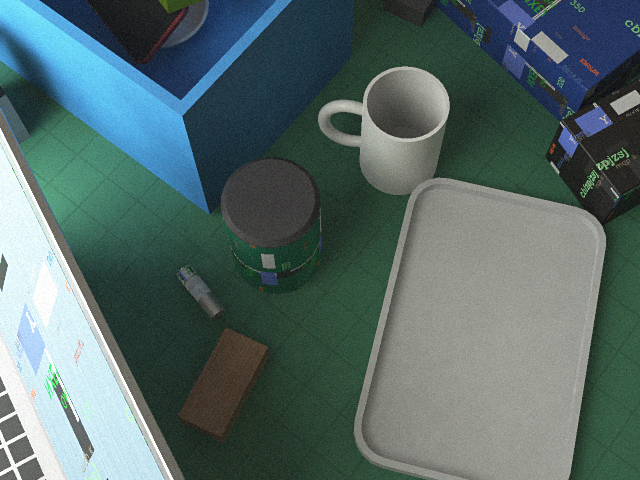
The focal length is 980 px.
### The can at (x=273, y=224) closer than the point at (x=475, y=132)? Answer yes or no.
yes

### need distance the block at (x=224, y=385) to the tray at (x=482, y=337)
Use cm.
21.1cm

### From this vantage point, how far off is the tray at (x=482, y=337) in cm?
78.8cm

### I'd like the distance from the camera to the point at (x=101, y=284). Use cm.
81.1cm

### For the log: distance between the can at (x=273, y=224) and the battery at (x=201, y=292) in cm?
11.6cm

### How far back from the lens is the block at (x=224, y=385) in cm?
75.3cm

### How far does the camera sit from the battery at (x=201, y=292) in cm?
79.3cm

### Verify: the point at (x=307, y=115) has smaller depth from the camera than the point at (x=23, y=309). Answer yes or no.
no

